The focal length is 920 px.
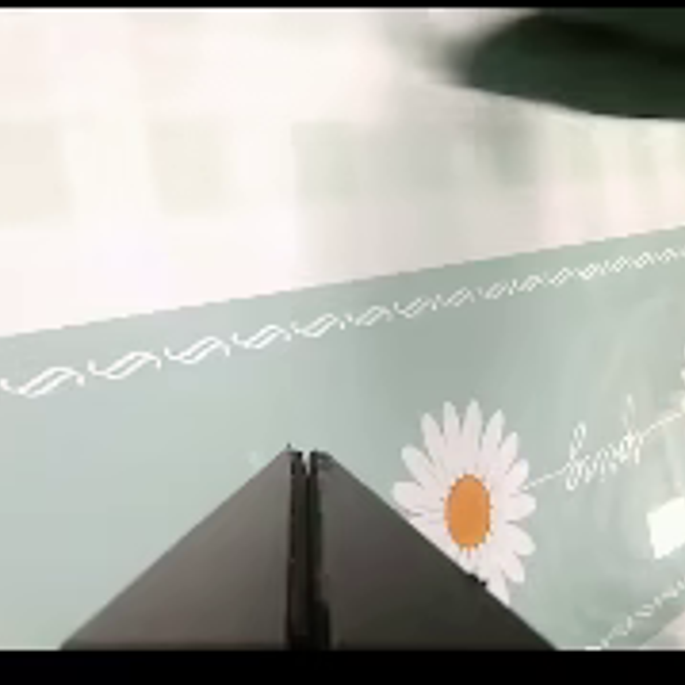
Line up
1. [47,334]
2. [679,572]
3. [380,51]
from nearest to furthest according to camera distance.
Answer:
[47,334], [380,51], [679,572]

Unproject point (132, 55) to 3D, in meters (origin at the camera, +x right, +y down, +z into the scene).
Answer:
(-0.085, -0.116, 0.368)

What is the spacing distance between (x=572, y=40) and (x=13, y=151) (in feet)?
1.157

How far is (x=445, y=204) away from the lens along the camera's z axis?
49.3cm

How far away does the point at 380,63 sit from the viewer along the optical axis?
0.469 meters

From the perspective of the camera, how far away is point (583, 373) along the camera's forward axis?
22.36 inches

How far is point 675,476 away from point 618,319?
0.122 metres

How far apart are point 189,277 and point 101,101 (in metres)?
0.077

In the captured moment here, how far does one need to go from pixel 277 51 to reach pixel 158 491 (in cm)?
20.7

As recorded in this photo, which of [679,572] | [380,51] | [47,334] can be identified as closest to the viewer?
[47,334]

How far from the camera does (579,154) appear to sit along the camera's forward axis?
0.589 meters

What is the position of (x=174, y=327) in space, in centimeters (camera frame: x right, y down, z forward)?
(-6.8, -0.6, 36.8)

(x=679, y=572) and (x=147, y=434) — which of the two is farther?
(x=679, y=572)

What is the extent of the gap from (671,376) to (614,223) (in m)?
0.120

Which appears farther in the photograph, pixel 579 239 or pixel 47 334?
pixel 579 239

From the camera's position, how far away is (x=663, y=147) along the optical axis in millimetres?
668

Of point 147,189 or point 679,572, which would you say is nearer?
point 147,189

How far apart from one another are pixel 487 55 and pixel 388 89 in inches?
3.67

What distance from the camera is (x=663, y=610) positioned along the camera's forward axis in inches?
23.88

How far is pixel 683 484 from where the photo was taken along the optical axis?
643 millimetres

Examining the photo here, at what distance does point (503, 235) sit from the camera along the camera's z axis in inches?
20.68

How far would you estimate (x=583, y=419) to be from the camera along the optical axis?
22.16 inches

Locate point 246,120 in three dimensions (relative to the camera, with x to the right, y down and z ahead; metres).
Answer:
(-0.042, -0.098, 0.405)
